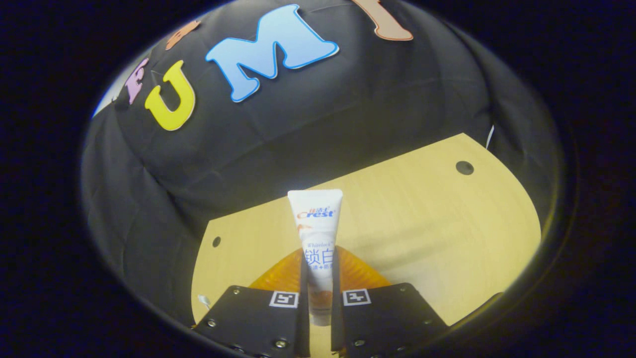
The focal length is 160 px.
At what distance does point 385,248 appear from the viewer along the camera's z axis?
0.880 ft

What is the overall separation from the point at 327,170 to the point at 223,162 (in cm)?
38.8

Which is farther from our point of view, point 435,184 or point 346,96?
point 346,96

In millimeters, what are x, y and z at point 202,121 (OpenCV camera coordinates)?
(-401, -241, 402)

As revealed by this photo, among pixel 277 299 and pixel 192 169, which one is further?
pixel 192 169

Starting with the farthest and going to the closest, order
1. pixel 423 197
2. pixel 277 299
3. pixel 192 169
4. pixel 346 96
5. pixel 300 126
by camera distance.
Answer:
pixel 192 169 > pixel 300 126 > pixel 346 96 > pixel 423 197 > pixel 277 299

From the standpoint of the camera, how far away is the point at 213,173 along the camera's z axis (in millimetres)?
552

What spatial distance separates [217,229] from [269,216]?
0.944 feet

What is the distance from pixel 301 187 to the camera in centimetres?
57.9

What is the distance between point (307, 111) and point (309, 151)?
0.14 m

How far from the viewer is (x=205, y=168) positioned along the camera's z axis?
1.757 feet

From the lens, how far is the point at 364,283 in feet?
0.26

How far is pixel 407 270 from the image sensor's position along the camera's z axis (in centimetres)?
21.2

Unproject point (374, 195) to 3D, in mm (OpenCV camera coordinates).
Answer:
(141, 34, 380)

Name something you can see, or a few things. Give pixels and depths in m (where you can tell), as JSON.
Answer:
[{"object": "toothpaste tube", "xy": [318, 224]}, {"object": "table", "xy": [422, 224], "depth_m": 0.266}]

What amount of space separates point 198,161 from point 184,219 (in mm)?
595

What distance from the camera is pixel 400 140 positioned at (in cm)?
45.6

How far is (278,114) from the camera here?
398 millimetres
